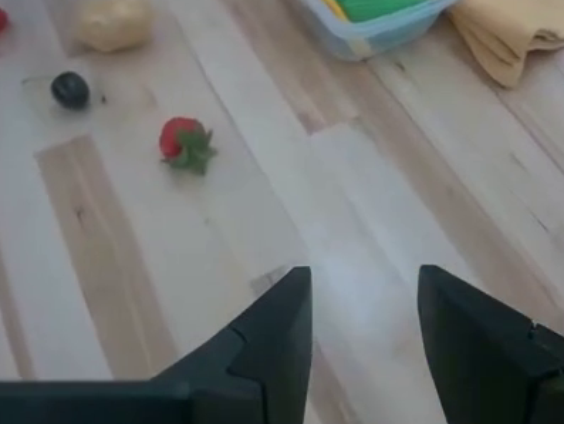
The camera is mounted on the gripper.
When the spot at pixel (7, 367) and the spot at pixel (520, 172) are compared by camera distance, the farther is the spot at pixel (520, 172).
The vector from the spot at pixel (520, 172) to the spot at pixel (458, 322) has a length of 29.6 centimeters.
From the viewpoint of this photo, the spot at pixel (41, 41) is 38.1 centimeters away.
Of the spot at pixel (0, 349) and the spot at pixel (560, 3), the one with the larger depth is the spot at pixel (560, 3).
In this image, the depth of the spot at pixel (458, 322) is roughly 7.8 centimeters.
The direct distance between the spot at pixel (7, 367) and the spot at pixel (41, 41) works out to 25.0 centimeters.
